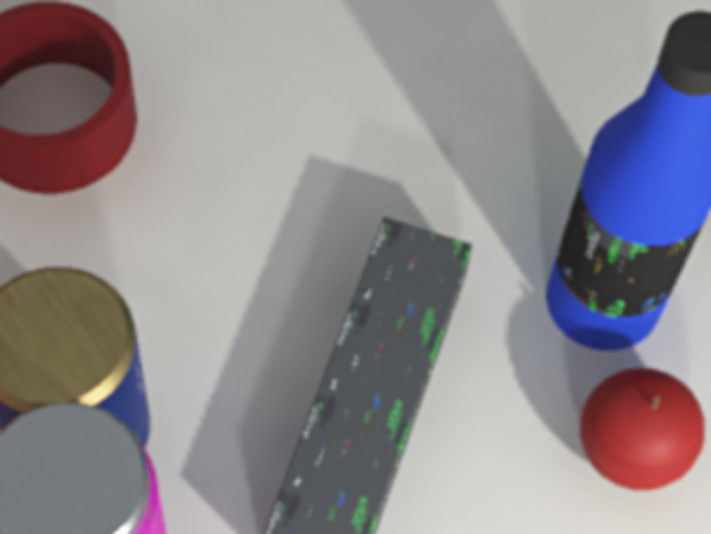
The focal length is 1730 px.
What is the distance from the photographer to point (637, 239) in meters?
0.789

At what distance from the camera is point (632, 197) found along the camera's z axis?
2.517ft

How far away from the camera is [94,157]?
0.906 m

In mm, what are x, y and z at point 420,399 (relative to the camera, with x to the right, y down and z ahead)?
(32, 66, 858)

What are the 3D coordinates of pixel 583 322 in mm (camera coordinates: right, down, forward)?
(114, 28, 875)

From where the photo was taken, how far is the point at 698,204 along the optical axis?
2.531 ft

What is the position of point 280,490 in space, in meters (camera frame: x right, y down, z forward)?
(-0.035, 0.106, 0.812)

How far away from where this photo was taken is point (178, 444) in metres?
0.861

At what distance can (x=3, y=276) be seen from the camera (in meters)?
0.900

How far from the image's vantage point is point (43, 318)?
76.8 centimetres

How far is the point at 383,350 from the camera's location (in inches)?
33.38

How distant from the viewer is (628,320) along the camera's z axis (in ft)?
2.832
